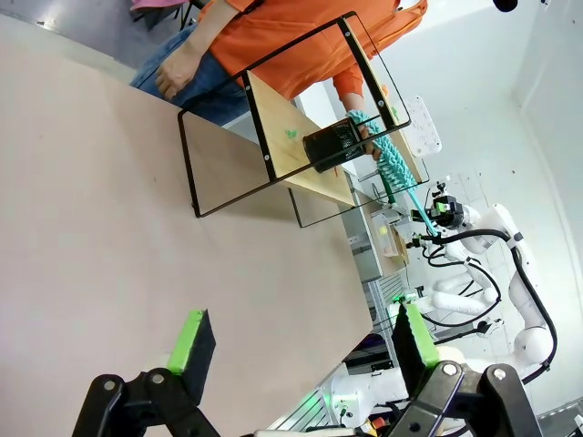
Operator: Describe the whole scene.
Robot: The view is tilted, with a plain light tabletop filling much of the left side and a black metal rack with wooden boards at its far edge. A person in an orange top and blue jeans is next to the rack, with a teal fluffy duster at their hand. A white robot arm with black cables stands to the right, and black gripper fingers with green pads reach in from the bottom.
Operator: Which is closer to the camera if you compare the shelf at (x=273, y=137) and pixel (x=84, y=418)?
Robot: Pixel (x=84, y=418).
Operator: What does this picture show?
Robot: A robot's wrist camera looks over a table where a person is holding a teal fluffy duster by a small black-framed rack, with a white robot arm in the background.
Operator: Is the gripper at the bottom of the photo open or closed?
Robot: Open
